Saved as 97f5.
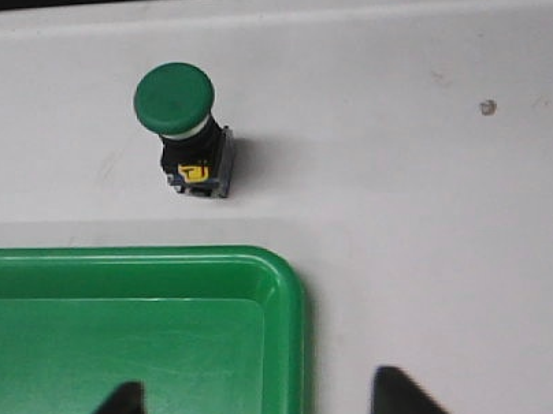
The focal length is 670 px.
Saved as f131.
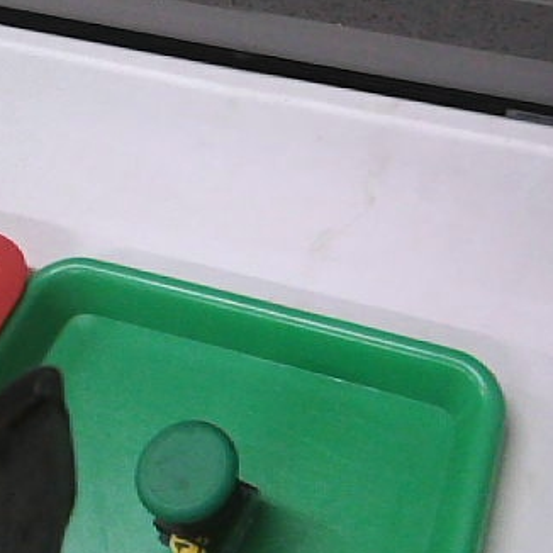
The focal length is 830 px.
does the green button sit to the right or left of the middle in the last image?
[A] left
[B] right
[A]
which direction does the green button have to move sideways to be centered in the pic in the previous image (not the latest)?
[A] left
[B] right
[B]
